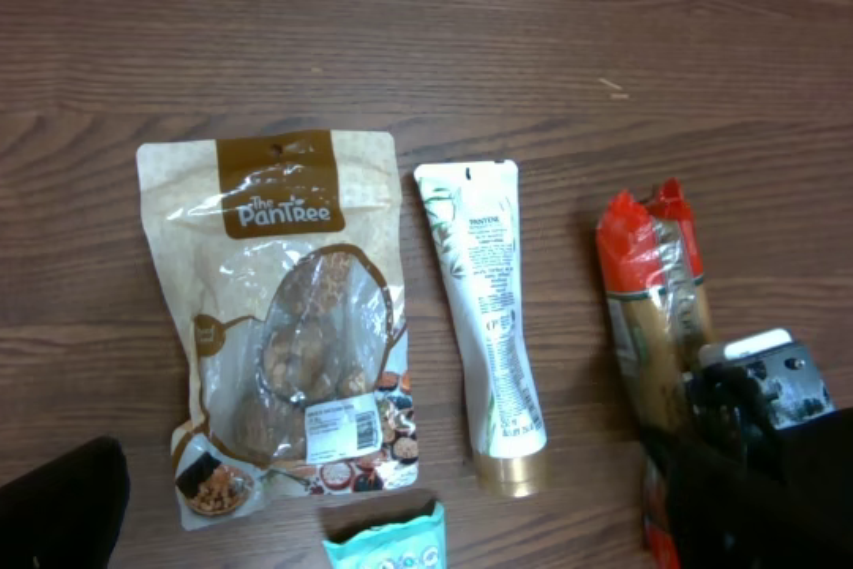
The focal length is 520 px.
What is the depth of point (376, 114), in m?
0.335
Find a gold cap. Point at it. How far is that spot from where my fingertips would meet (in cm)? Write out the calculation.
Where the fingertips would meet: at (384, 467), depth ≈ 9.5 cm
Gold cap: at (511, 476), depth ≈ 31.1 cm
Forward = object depth − fingertip depth = 31.1 − 9.5 = 21.6 cm
Right of the fingertips ≈ 7.5 cm
Down from the fingertips ≈ 8.2 cm
Distance = √(forward² + right² + down²) = √(21.6² + 7.5² + 8.2²) = 24.3 cm
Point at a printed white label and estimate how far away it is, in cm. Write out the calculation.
Pixel: (343, 421)
Edge pixels: (306, 436), (378, 421)
Apparent size = √((378 − 306)² + (436 − 421)²) = 74 px
Actual size ≈ 4.5 cm
Distance from the camera = focal length × actual size ÷ apparent size = 520 × 4.5 ÷ 74 = 31.6 cm
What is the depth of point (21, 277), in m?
0.297
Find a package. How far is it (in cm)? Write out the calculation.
Pixel: (272, 211)
Edge pixels: (266, 137), (295, 495)
Apparent size = √((295 − 266)² + (495 − 137)²) = 359 px
Actual size ≈ 21.7 cm
Distance from the camera = focal length × actual size ÷ apparent size = 520 × 21.7 ÷ 359 = 31.4 cm
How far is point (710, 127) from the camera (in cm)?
38.6
